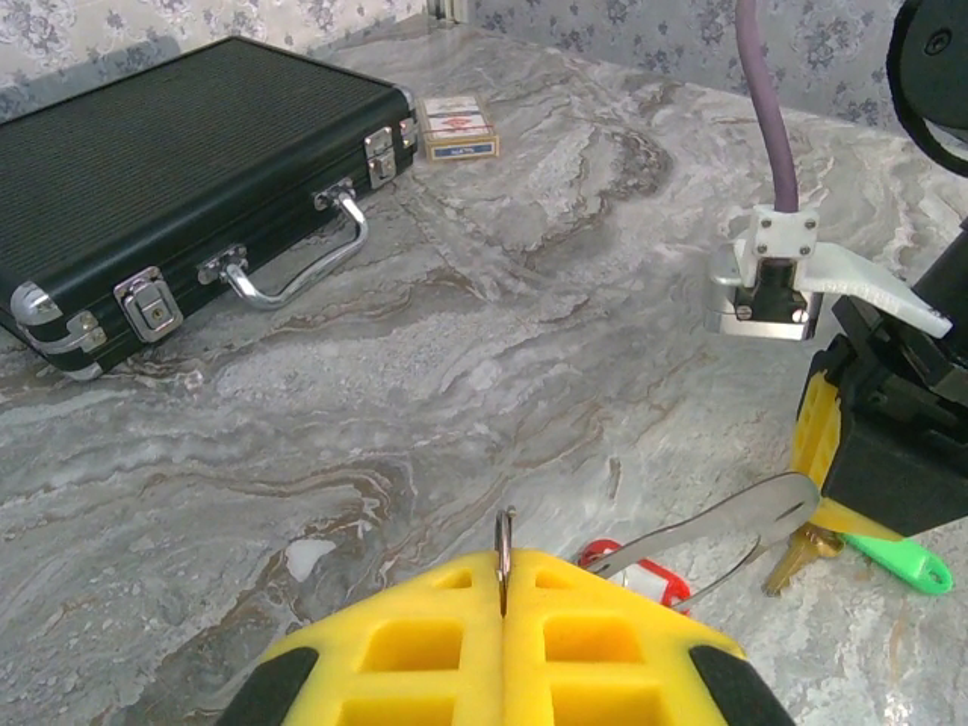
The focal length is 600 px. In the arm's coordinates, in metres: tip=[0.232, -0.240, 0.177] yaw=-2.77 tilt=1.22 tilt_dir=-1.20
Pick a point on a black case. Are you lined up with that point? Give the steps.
Black case: at (153, 188)
Spot straight below the gripper: below the image
Error right in the image ≈ -0.201 m
Error up in the image ≈ 0.274 m
Image right, in the arm's axes = (cos(yaw), sin(yaw)) = (cos(-2.77), sin(-2.77)) = (-0.932, -0.363)
Image up, in the arm's axes = (-sin(yaw), cos(yaw)) = (0.363, -0.932)
Move = error right × image right + error up × image up = -0.201 × (-0.932, -0.363) + 0.274 × (0.363, -0.932) = (0.287, -0.182) m
New position = tip + move = (0.232, -0.240) + (0.287, -0.182) = (0.519, -0.422) m
Distance to move = √(0.287² + (-0.182)²) = 0.340 m
Lined up (within 0.02 m)? 0.340 ≥ 0.02, so no
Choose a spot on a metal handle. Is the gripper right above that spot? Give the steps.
Metal handle: at (233, 273)
Spot straight below the gripper: below the image
Error right in the image ≈ -0.157 m
Error up in the image ≈ 0.245 m
Image right, in the arm's axes = (cos(yaw), sin(yaw)) = (cos(-2.77), sin(-2.77)) = (-0.932, -0.363)
Image up, in the arm's axes = (-sin(yaw), cos(yaw)) = (0.363, -0.932)
Move = error right × image right + error up × image up = -0.157 × (-0.932, -0.363) + 0.245 × (0.363, -0.932) = (0.235, -0.171) m
New position = tip + move = (0.232, -0.240) + (0.235, -0.171) = (0.467, -0.411) m
Distance to move = √(0.235² + (-0.171)²) = 0.291 m
Lined up (within 0.02 m)? 0.291 ≥ 0.02, so no
